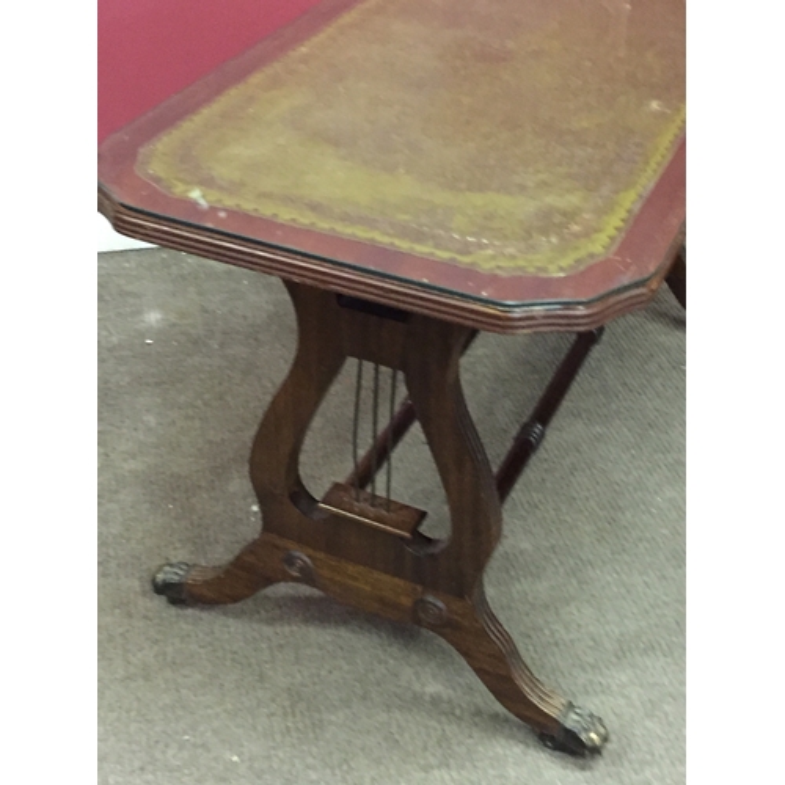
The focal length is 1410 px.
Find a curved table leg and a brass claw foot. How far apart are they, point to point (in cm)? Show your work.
Curved table leg: at (512, 675), depth ~ 132.5 cm
Brass claw foot: at (578, 733), depth ~ 131.8 cm
Gap across the image ~ 8.1 cm
Depth gap = 132.5 - 131.8 = 0.7 cm
Straight-line distance = sqrt(gap across the image**2 + depth gap**2) = sqrt(8.1**2 + 0.7**2) = 8.1 cm
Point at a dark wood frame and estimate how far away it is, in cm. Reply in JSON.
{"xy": [385, 537], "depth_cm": 131.4}
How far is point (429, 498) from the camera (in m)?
1.598
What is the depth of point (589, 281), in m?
1.036
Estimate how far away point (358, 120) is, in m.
1.218
